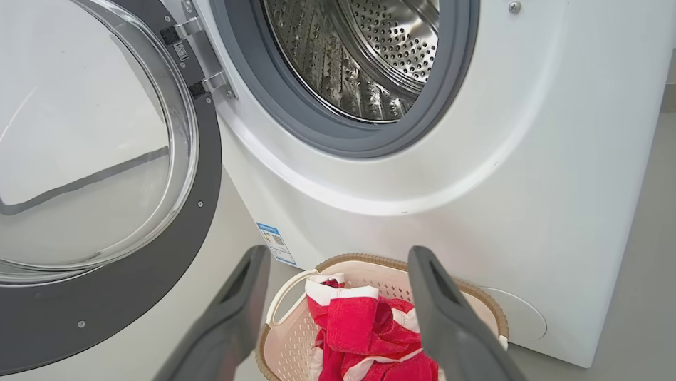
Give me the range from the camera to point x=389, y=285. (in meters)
From where the picture was taken, point x=389, y=285 is about 0.54 m away.

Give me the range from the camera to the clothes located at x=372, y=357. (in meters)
From where the picture was taken, the clothes located at x=372, y=357 is about 0.45 m away.

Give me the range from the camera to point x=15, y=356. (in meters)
From where the picture was taken, point x=15, y=356 is about 0.27 m away.

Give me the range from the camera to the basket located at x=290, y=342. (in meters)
From where the picture was taken, the basket located at x=290, y=342 is about 0.51 m away.

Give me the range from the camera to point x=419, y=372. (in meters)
From where the picture was taken, point x=419, y=372 is about 0.45 m away.

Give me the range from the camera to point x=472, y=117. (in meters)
From where the picture was taken, point x=472, y=117 is about 0.36 m away.

